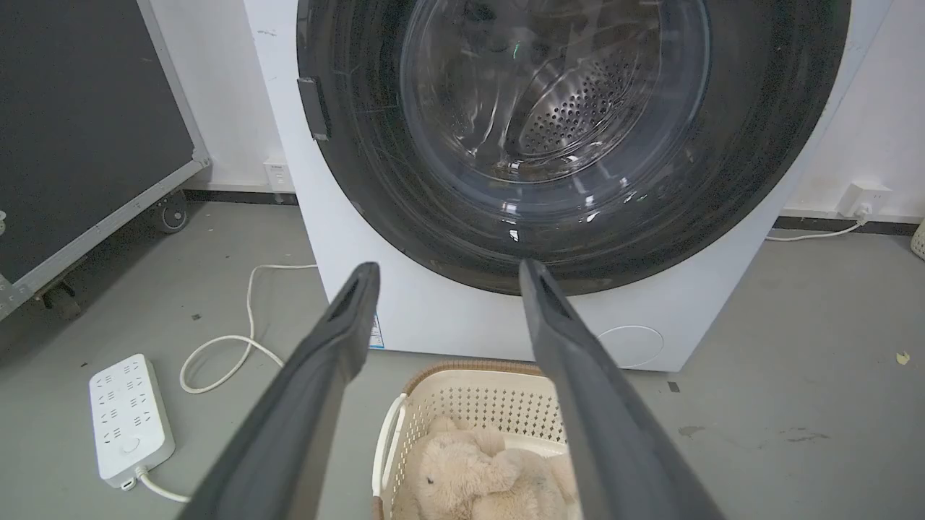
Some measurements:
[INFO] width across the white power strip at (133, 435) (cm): 11.0
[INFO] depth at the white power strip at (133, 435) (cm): 52.6
